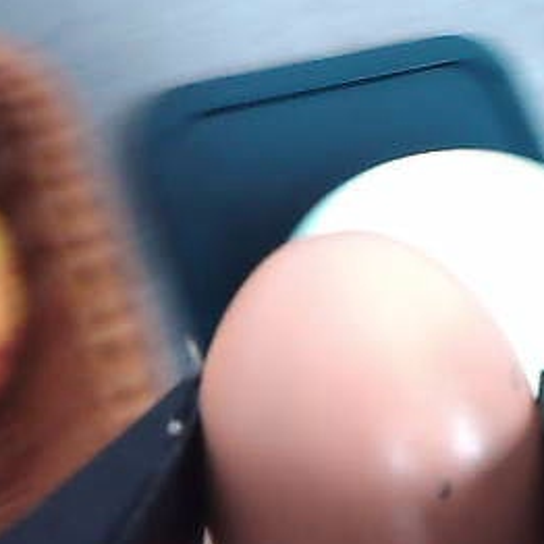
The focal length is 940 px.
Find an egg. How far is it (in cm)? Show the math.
Location: (374, 443)
Edge pixels: (208, 467), (541, 443)
Size in pixels = sqrt((541 - 208)^2 + (467 - 443)^2) = 334 px
Real size ≈ 3.8 cm
Depth = focal length * real size / size in pixels = 940 * 3.8 / 334 = 10.7 cm
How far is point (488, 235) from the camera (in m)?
0.34
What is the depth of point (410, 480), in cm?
9.8
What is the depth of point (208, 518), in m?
0.11
